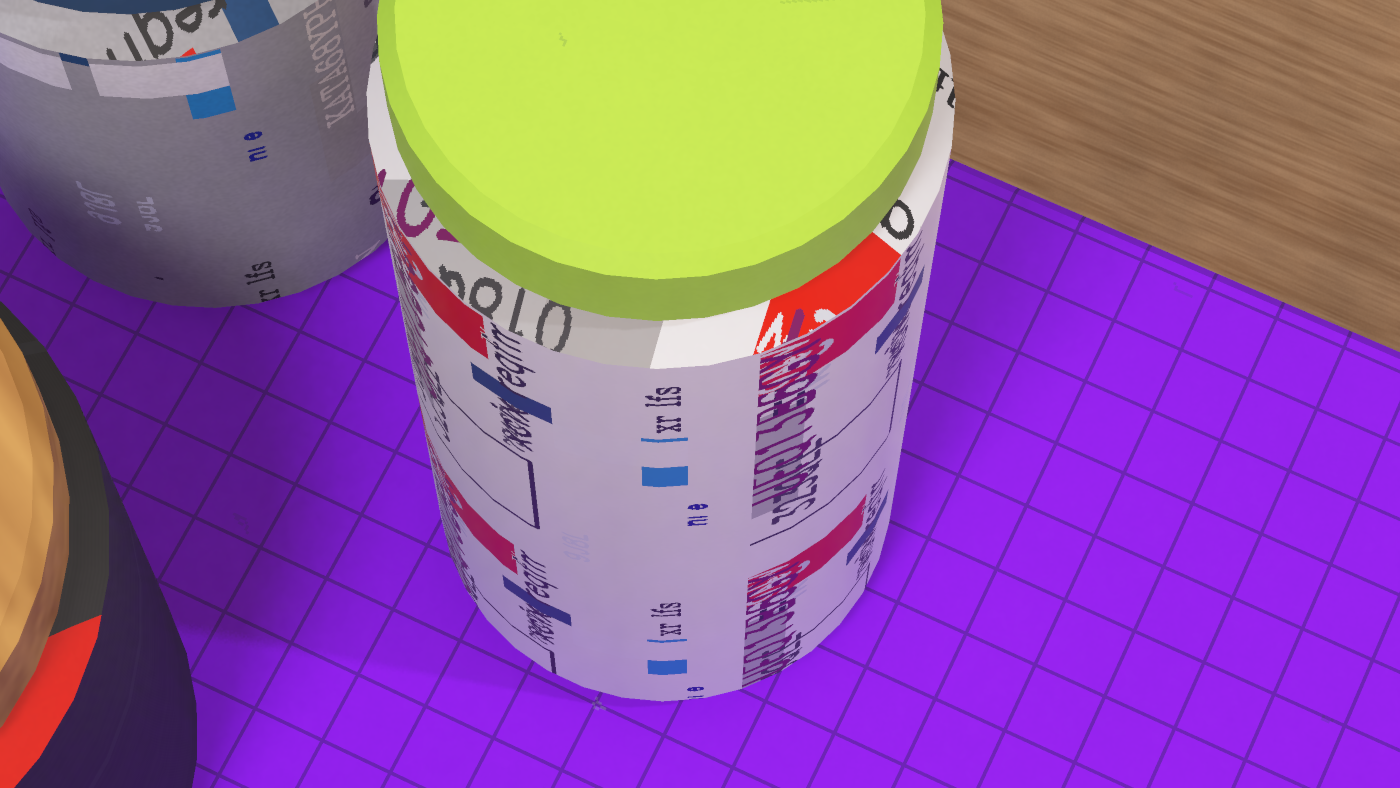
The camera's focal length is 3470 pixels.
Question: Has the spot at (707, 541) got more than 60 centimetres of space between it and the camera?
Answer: nope

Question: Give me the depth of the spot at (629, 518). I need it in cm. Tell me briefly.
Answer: Roughly 41.7 centimetres.

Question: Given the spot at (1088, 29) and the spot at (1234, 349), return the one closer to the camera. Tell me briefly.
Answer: Going with the spot at (1234, 349).

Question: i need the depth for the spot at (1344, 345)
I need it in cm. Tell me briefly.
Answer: 51.4 centimetres, roughly.

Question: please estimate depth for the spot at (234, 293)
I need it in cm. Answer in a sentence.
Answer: The spot at (234, 293) sits about 50.4 centimetres away.

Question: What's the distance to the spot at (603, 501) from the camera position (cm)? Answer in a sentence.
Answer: The depth is 41.3 centimetres.

